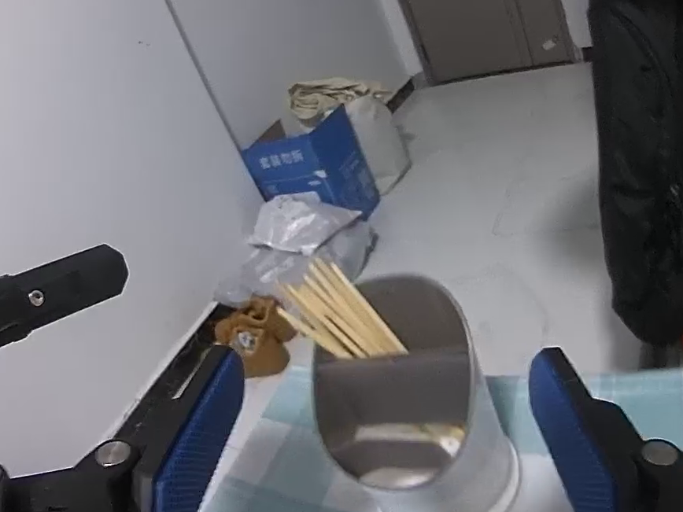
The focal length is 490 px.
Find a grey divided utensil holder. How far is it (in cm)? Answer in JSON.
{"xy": [452, 497], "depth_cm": 26.4}
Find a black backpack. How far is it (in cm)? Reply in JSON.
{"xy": [666, 71], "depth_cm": 33.7}
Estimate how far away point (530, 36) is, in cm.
233.7
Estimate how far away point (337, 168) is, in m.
1.498
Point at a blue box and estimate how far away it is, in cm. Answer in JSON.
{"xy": [325, 160], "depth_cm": 144.7}
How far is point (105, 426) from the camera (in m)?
1.007
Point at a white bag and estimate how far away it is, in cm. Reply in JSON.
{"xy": [373, 124], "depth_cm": 164.2}
